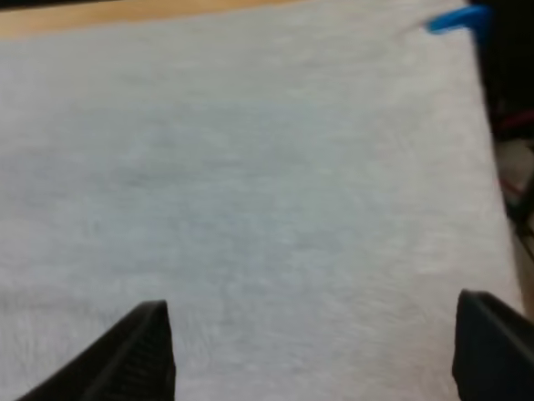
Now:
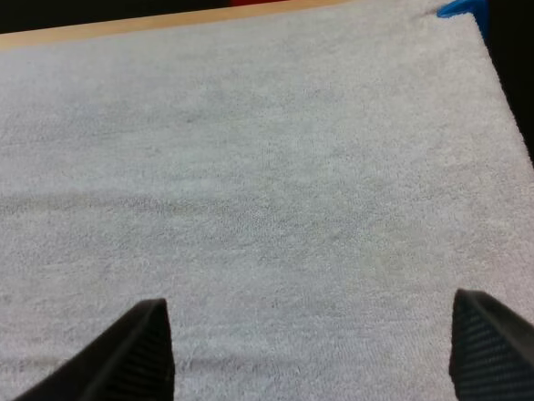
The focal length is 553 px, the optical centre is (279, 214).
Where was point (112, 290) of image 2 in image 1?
out of view
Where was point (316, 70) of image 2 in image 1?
[284, 112]
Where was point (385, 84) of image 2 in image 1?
[365, 141]
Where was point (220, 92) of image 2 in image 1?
[171, 140]
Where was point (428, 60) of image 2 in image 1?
[415, 105]
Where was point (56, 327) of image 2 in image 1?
out of view
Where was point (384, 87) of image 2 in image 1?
[362, 145]
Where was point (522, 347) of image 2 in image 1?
on the gripper
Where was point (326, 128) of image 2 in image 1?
[296, 208]
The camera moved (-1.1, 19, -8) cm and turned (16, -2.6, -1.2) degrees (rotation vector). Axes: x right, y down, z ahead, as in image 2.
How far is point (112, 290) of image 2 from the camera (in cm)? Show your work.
In image 1: out of view, so can't triangulate
Depth by eye ≈ 40.7 cm
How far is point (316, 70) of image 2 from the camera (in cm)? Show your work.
In image 1: (284, 112)
Lens distortion: small
With the camera's turn undone = (284, 112) rotated by (-16, 2.6, 1.2) degrees = (310, 268)
Shift in y = 268 - 70 = 198 px
Pixels from centre = 268 - 214 = 54 px
Depth = (focal length × move down - pixels from centre × move ahead) / shift = (553 × 19 - 54 × (-8)) / 198 = (10507 - (-432)) / 198 = 10939 / 198 = 55.2 cm
